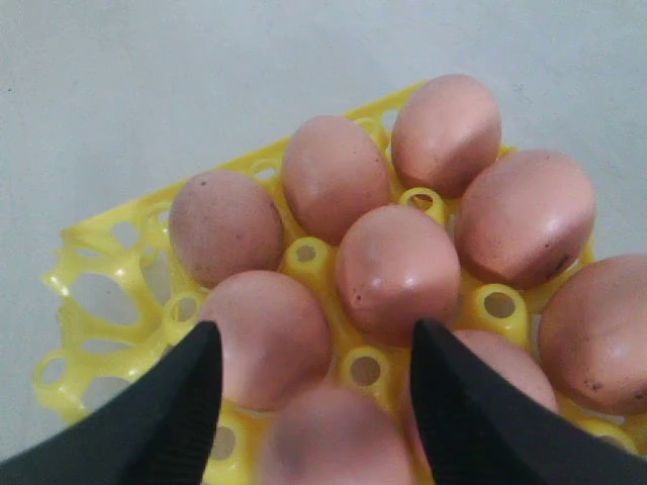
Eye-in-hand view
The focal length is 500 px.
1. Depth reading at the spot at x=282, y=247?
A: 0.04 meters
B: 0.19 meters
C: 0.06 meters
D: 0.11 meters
B
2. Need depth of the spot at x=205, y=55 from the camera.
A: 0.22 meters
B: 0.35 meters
B
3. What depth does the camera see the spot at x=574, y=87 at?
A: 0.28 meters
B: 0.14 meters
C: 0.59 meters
A
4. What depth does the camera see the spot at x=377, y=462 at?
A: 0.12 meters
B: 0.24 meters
A
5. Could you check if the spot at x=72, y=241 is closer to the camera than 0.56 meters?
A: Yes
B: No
A
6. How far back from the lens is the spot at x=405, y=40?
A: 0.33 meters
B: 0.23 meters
A
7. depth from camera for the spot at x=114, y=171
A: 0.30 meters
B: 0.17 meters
A
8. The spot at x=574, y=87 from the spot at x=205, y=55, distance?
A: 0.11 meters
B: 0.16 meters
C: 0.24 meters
C
